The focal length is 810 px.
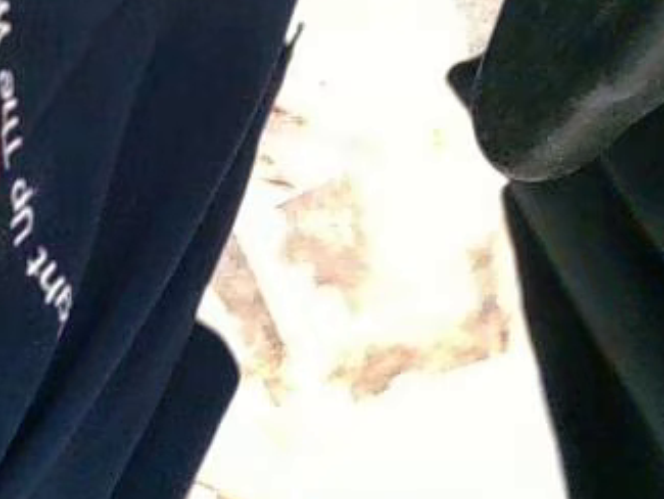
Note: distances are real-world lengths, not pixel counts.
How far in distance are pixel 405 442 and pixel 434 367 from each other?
148 mm

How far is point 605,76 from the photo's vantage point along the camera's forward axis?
7.7 centimetres

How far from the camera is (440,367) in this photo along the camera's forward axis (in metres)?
1.09

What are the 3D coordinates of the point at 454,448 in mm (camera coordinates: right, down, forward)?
(166, 275, 1175)

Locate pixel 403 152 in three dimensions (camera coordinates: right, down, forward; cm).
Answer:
(7.7, -11.0, 92.2)

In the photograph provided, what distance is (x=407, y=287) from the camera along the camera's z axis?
102.8 cm

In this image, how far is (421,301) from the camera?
1038 millimetres

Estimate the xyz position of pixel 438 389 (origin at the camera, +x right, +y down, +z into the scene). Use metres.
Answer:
(0.136, 0.184, 1.115)

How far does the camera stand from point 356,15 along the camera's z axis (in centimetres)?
82.7

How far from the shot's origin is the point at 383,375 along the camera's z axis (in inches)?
43.77

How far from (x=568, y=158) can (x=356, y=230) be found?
89.3 centimetres

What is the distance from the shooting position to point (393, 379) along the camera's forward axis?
3.657ft

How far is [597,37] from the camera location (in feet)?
0.25

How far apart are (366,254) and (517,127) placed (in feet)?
2.98

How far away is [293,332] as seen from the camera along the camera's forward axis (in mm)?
1086
